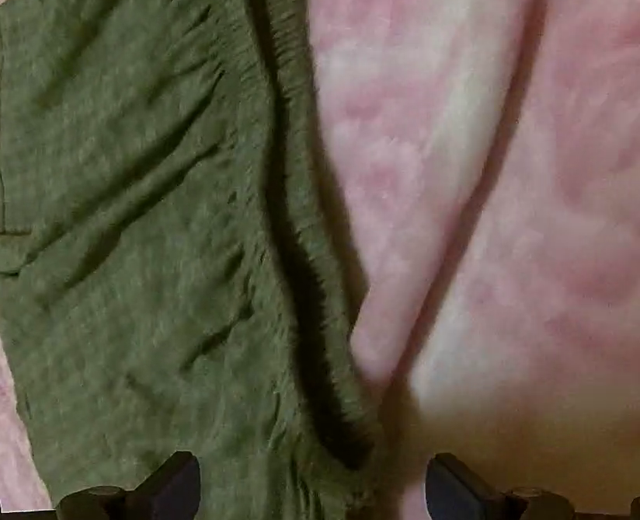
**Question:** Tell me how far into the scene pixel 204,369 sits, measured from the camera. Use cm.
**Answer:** 20.7 centimeters

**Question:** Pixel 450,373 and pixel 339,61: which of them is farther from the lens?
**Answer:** pixel 339,61

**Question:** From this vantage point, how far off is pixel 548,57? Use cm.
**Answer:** 11.9 centimeters

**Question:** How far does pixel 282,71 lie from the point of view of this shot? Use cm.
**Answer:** 17.7 centimeters

